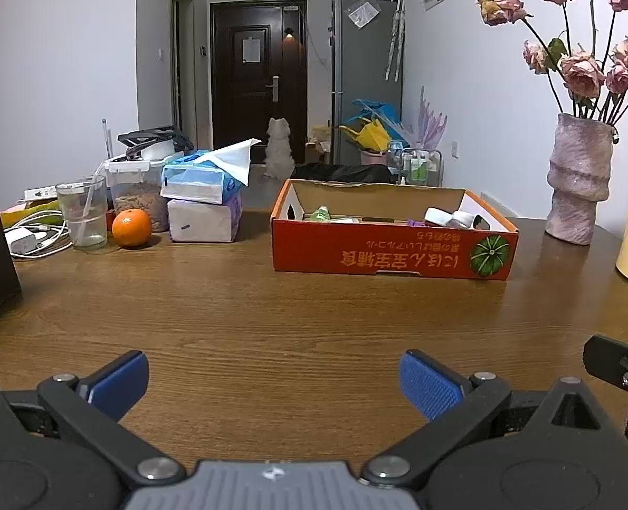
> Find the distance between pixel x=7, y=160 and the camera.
250.2 centimeters.
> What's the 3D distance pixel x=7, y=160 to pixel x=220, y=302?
331.6 centimeters.
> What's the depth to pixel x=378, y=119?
272.4 centimeters.
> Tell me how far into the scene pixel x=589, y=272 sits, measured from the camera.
53.8 centimeters.
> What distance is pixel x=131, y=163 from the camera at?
57.2 centimeters.
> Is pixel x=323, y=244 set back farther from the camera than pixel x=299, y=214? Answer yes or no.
No.
